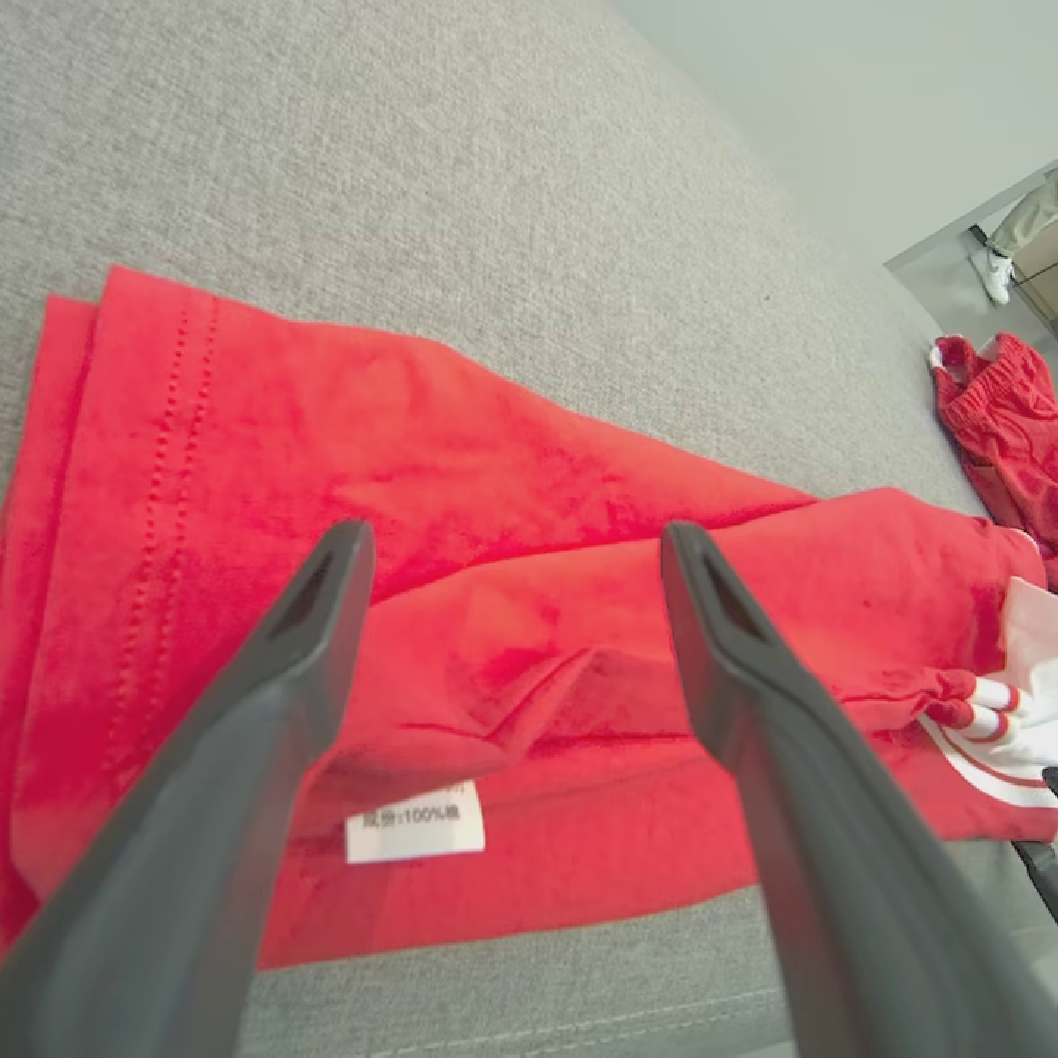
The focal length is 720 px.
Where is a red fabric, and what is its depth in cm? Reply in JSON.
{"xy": [234, 428], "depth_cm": 12.1}
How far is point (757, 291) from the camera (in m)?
0.308
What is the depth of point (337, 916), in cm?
13.1
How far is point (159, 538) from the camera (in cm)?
10.9
